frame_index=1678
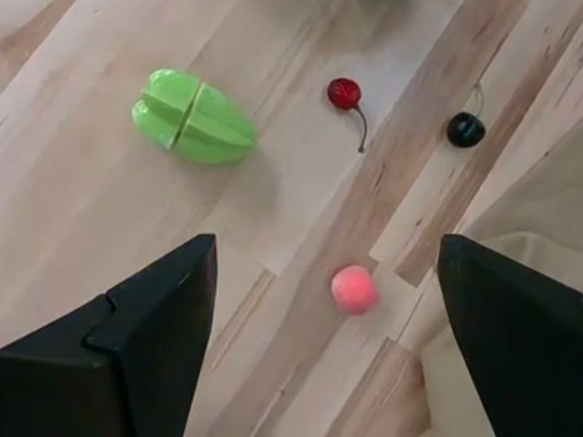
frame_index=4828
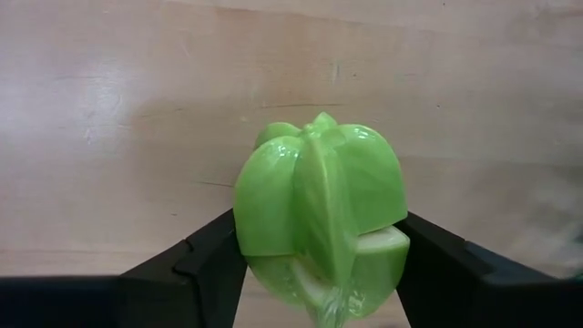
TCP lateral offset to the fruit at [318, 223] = 0.4 cm left
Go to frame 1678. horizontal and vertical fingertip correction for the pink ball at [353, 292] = 2.9 cm right and 12.5 cm down
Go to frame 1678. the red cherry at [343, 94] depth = 33.4 cm
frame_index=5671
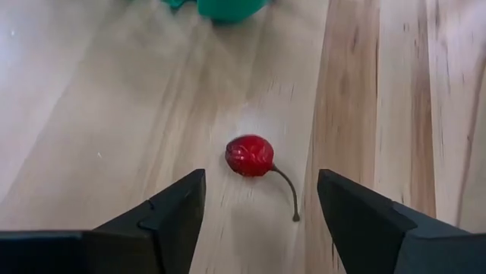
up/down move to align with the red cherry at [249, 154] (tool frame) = 0.8 cm up
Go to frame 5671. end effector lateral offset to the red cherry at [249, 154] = 0.8 cm left
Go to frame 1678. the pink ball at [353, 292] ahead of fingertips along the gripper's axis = 17.5 cm
